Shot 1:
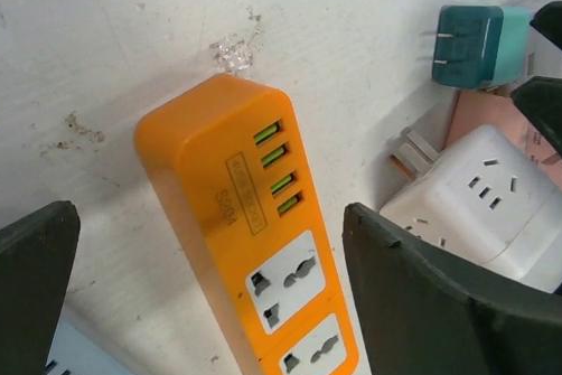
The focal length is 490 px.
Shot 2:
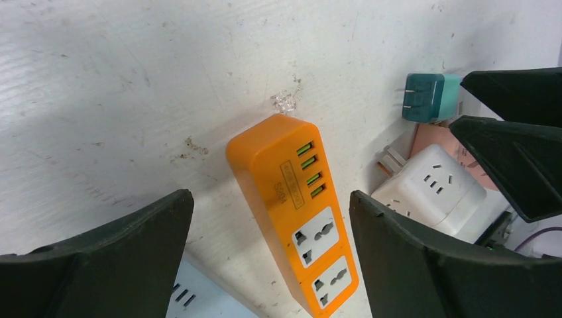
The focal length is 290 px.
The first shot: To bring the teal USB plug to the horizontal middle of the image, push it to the left.
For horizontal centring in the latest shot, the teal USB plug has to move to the left.
